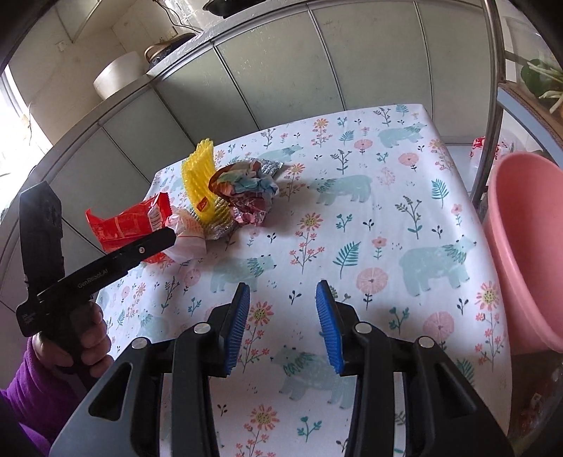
From this vantage point, how far off is point <314, 287>?
[a] 22.5 cm
[b] 15.9 cm
b
How far away does point <399, 173> sit from the point where this was shot?
[a] 38.1 cm
[b] 19.0 cm
b
Tell which is farther away: point <343, 87> or point <109, 286>.
[a] point <109, 286>
[b] point <343, 87>
b
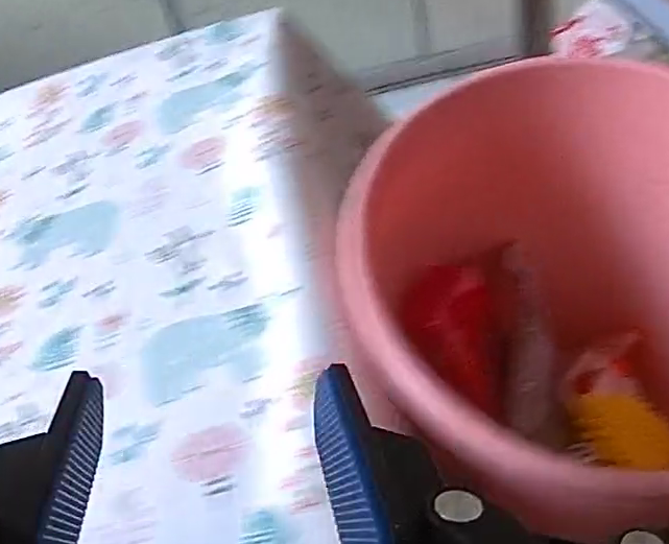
From this vantage point, how far off is point <98, 286>?
[a] 14.8 cm
[b] 27.5 cm
[c] 50.8 cm
b
How far away does point <256, 337> sit from the point where this was shot?
[a] 11.9 cm
[b] 2.9 cm
[c] 5.9 cm
[d] 24.1 cm
d
Tell which is farther away: point <521, 77> or point <659, 338>.
[a] point <521, 77>
[b] point <659, 338>
b
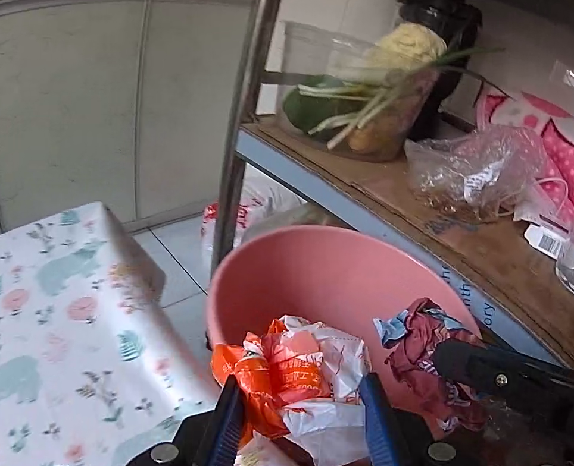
From this vantage point, how far off is point <255, 353>?
[a] 11.8 cm
[b] 23.7 cm
a
How far away does point <401, 222> sit from the point where this was shot?
[a] 36.5 cm
[b] 21.6 cm
a
Tell which is farther away: point <502, 186> or point <362, 121>.
[a] point <362, 121>
[b] point <502, 186>
a
